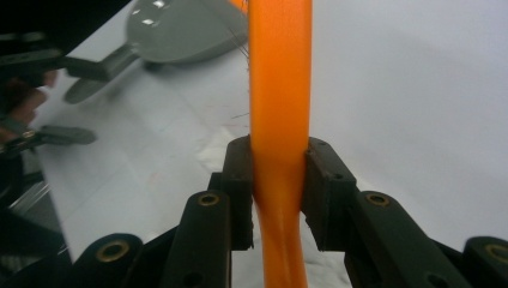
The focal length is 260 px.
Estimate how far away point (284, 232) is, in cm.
9.5
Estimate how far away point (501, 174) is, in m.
0.19
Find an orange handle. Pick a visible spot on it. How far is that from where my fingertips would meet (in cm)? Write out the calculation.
Where the fingertips would meet: at (273, 163), depth ≈ 11.2 cm
Orange handle: at (279, 17), depth ≈ 8.3 cm
Ahead = object depth − fingertip depth = 8.3 − 11.2 = -2.9 cm
Right of the fingertips ≈ 0.0 cm
Down from the fingertips ≈ -4.9 cm
Total distance = √(ahead² + right² + down²) = √((-2.9)² + 0.0² + (-4.9)²) = 5.7 cm
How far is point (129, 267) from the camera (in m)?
0.05
